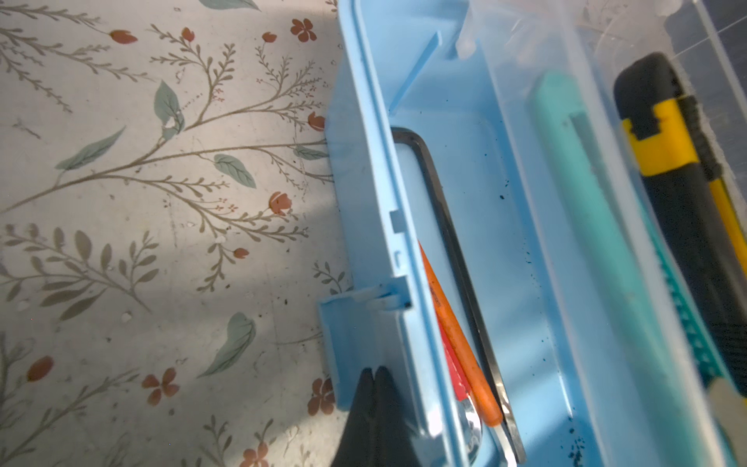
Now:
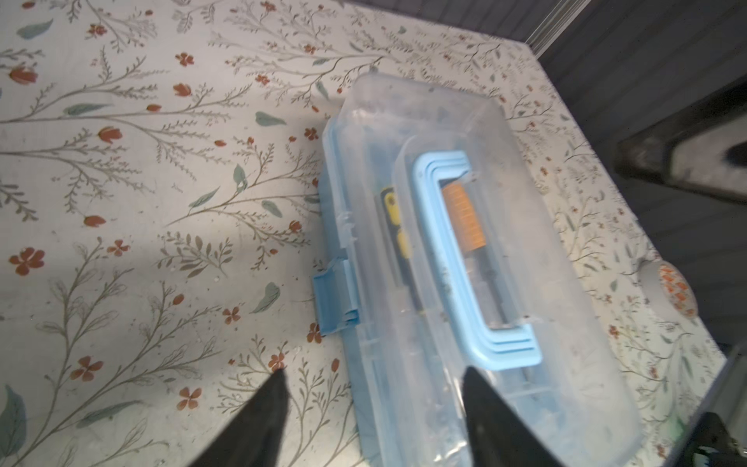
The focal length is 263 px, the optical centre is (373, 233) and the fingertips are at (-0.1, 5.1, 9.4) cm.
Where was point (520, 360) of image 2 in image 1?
out of view
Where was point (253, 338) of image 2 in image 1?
[207, 425]
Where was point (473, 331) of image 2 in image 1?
out of view
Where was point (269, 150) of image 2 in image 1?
[225, 55]
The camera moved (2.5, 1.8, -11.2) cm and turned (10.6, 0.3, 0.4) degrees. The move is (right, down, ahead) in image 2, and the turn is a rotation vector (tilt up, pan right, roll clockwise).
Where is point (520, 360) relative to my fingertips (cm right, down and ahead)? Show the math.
Same point in image 1: out of view, so can't triangulate
Depth: about 14.1 cm
Right of the camera: about 7.9 cm
Down from the camera: about 6.4 cm
From the fingertips = (right, down, depth) - fingertips = (7.9, 6.4, 14.1) - (-0.1, 5.1, 9.4) = (8.0, 1.3, 4.7) cm
If I closed now, would that point be between the fingertips? no
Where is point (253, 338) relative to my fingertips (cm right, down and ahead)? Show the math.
Same point in image 1: (207, 425)
Lens distortion: small
Corrected for the turn = (207, 425) rotated by (-10.6, -0.3, -0.4) degrees = (177, 515)
Shift in y = 515 - 338 = 177 px
Pixels from centre = 515 - 233 = 282 px
Depth = (focal length * move down - pixels from centre * move ahead) / shift = (263 * 1.8 - 282 * (-11.2)) / 177 = (473.4 - (-3158.4)) / 177 = 3631.8 / 177 = 20.5 cm
Right of the camera: about -9.4 cm
Down from the camera: about 7.7 cm
From the fingertips = (right, down, depth) - fingertips = (-9.4, 7.7, 20.5) - (-0.1, 5.1, 9.4) = (-9.3, 2.6, 11.1) cm
If I closed now, would that point be between the fingertips? no
